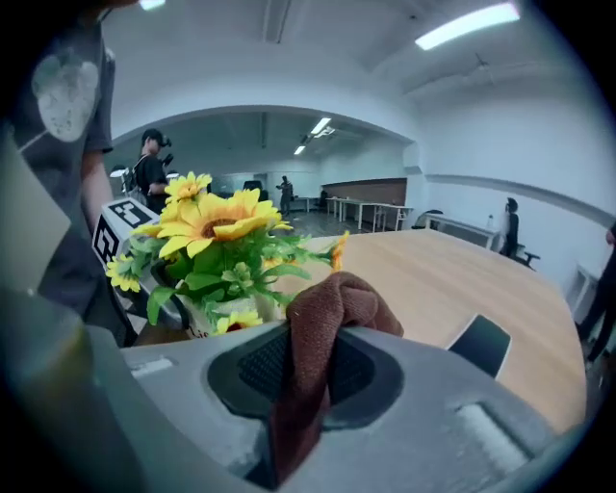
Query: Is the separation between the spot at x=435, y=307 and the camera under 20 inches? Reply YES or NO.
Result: YES
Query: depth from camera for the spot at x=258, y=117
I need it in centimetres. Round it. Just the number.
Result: 346
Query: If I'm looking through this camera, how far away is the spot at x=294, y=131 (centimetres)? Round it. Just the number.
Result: 433
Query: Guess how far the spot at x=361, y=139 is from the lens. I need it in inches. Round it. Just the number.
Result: 148
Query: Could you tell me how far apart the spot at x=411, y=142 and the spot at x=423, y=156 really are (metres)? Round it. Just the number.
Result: 0.37
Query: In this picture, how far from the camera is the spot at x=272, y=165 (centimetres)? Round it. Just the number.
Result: 530
